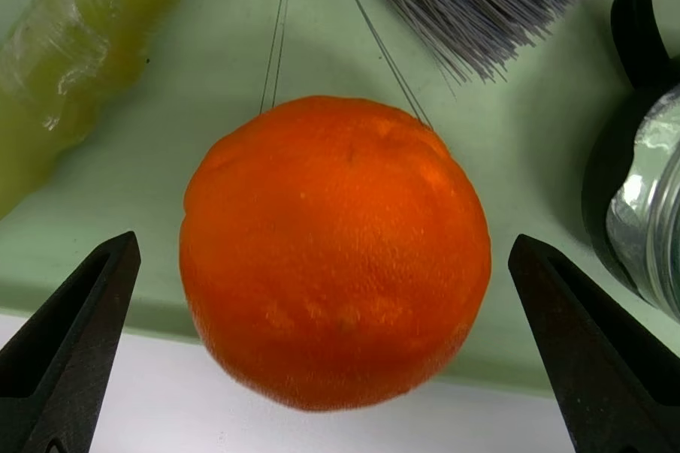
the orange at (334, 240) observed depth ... 89 millimetres
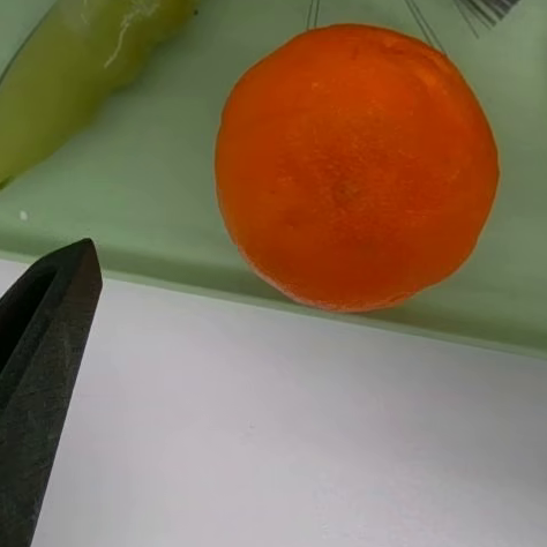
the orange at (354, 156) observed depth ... 167 millimetres
